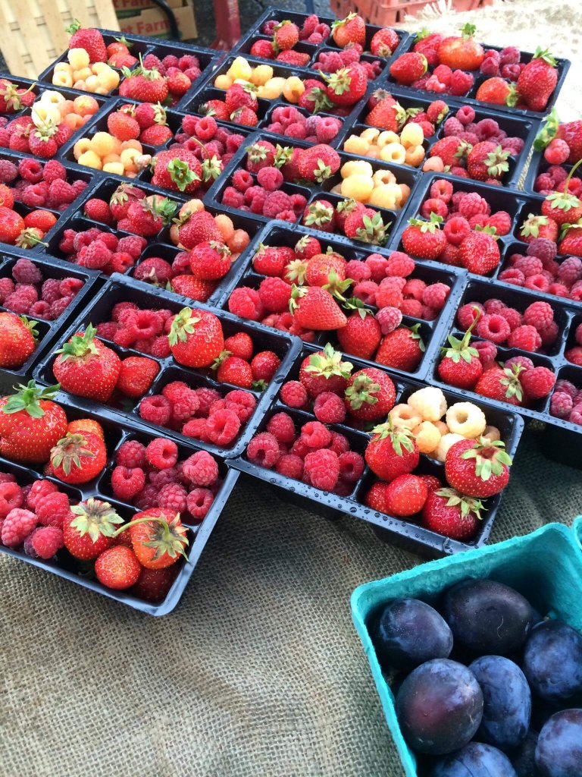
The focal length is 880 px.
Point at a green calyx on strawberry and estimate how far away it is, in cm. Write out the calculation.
Location: (488, 457)
Endpoints: (464, 451), (510, 466)
Size in pixels = √((510 − 464)² + (466 − 451)²) = 48 px
Physical size ≈ 2.5 cm
Distance from the camera = focal length × physical size / size in pixels = 880 × 2.5 / 48 = 45.8 cm
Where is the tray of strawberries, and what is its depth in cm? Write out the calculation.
Location: (385, 451)
Endpoints: (266, 414), (502, 489)
Size in pixels = √((502 − 266)² + (489 − 414)²) = 248 px
Physical size ≈ 13.9 cm
Distance from the camera = focal length × physical size / size in pixels = 880 × 13.9 / 248 = 49.3 cm
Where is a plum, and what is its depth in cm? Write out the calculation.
Location: (439, 706)
Endpoints: (430, 753), (449, 659)
Size in pixels = √((449 − 430)² + (753 − 659)²) = 96 px
Physical size ≈ 4.1 cm
Distance from the camera = focal length × physical size / size in pixels = 880 × 4.1 / 96 = 37.6 cm
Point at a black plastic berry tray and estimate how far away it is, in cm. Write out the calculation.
Location: (358, 443)
Endpoints: (230, 461), (500, 494)
Size in pixels = √((500 − 230)² + (494 − 461)²) = 272 px
Physical size ≈ 15.0 cm
Distance from the camera = focal length × physical size / size in pixels = 880 × 15.0 / 272 = 48.5 cm
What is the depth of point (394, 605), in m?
0.413
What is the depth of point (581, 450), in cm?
52.8
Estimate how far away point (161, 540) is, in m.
0.449
